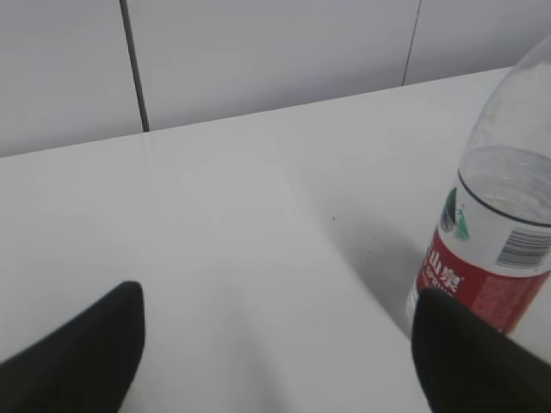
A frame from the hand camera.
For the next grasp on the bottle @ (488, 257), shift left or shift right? Right
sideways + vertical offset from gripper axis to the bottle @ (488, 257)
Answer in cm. 10.3 cm to the right; 3.2 cm down
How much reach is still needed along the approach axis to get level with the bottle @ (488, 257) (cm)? Roughly 8.9 cm
